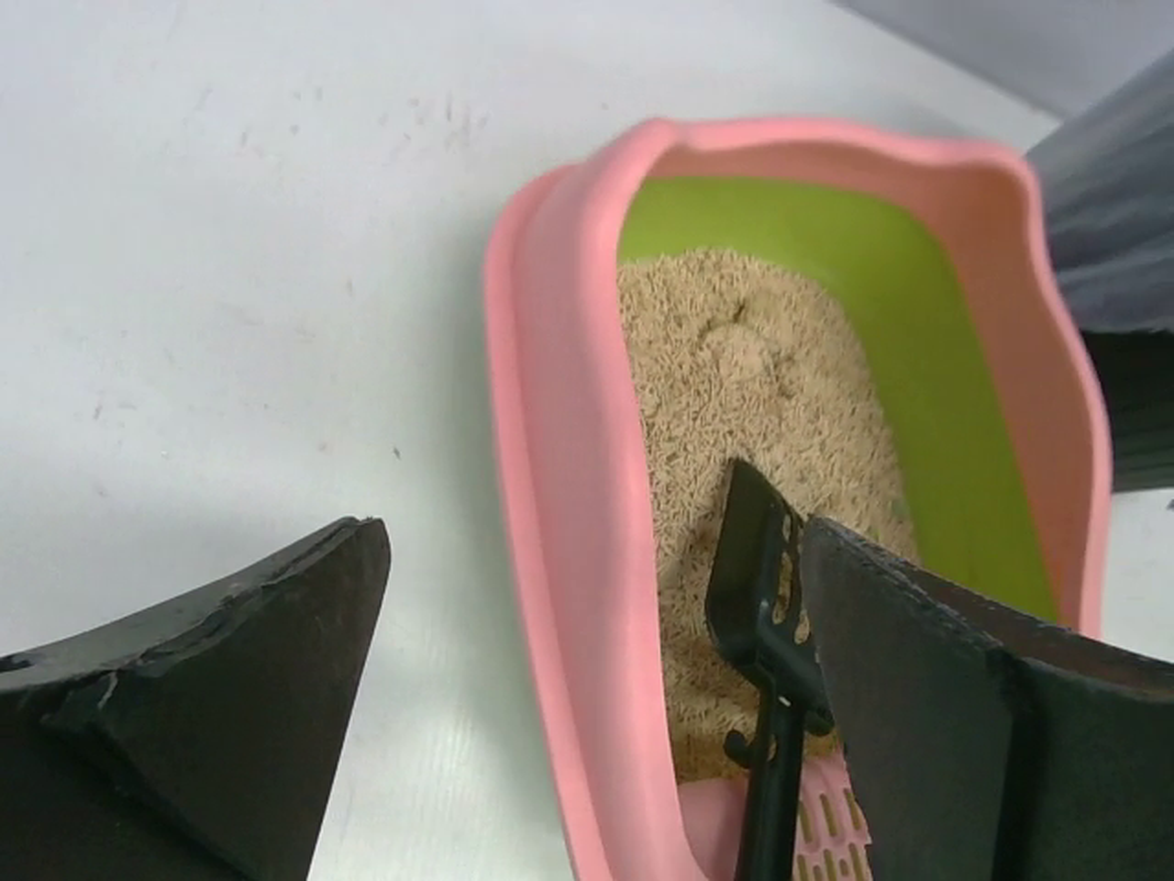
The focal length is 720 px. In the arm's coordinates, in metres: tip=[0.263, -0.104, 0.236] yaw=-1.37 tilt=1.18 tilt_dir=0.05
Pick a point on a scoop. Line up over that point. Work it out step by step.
Scoop: pixel (756, 584)
Where the gripper would land: (435, 599)
Gap right in the picture ≈ 0.119 m
Gap up in the picture ≈ 0.004 m
Picture right, in the arm's axes = (cos(yaw), sin(yaw)) = (cos(-1.37), sin(-1.37)) = (0.199, -0.980)
Picture up, in the arm's axes = (-sin(yaw), cos(yaw)) = (0.980, 0.199)
Move = gap right * picture right + gap up * picture up = 0.119 * (0.199, -0.980) + 0.004 * (0.980, 0.199) = (0.028, -0.116) m
Goal = tip + move = (0.263, -0.104) + (0.028, -0.116) = (0.291, -0.220) m
Length of the move = sqrt(0.028^2 + (-0.116)^2) = 0.119 m
Lined up to begin with (within 0.02 m)? 0.119 >= 0.02, so no
